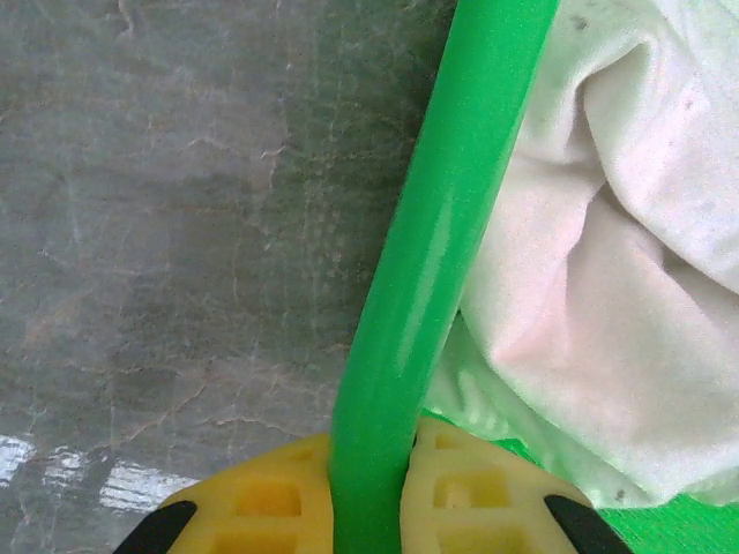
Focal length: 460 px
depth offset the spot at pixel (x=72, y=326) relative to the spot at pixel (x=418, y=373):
82mm.
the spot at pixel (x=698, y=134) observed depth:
134mm.
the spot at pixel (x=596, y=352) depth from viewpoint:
128mm.
